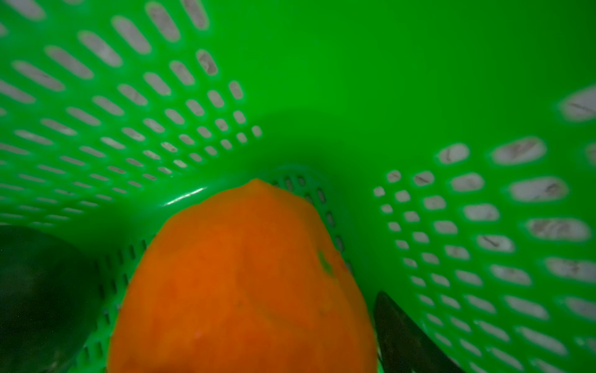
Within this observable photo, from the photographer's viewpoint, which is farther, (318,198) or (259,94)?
(318,198)

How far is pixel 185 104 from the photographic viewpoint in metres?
0.067

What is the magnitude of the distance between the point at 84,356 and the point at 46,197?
79mm

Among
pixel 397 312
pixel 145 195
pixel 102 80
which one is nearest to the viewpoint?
pixel 102 80

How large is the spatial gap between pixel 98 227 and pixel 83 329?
0.046 m

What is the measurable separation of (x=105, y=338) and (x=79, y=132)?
100 mm

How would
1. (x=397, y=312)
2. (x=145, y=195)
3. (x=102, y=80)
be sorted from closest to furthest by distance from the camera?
(x=102, y=80)
(x=397, y=312)
(x=145, y=195)

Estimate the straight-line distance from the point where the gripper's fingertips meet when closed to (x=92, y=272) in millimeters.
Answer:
103

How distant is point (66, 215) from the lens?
0.094m

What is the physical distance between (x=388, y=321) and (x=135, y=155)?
0.370ft

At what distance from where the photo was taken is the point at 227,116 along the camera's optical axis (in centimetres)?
7.6

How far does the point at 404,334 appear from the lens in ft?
0.230

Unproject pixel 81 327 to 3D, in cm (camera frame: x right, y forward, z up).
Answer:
(-10.1, 10.0, -6.4)

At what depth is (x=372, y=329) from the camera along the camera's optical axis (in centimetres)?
7.8

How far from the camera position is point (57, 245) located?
0.097 m

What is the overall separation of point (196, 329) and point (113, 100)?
0.065 meters

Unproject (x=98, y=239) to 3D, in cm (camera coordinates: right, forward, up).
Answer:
(-9.9, 10.6, -2.6)

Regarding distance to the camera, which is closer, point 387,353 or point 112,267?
point 387,353

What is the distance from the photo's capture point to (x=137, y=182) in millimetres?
90

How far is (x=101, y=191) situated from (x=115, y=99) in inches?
1.89

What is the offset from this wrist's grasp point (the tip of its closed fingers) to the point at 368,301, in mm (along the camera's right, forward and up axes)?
(39, 10, -4)

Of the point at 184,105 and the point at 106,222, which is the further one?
the point at 106,222

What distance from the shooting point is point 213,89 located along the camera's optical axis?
0.210 feet

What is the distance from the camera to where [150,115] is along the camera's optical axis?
67 mm

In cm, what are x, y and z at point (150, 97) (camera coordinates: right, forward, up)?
(-4.3, 6.2, 2.5)

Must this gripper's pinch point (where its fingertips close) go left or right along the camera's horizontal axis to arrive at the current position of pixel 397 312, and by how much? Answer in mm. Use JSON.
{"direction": "right", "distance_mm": 40}
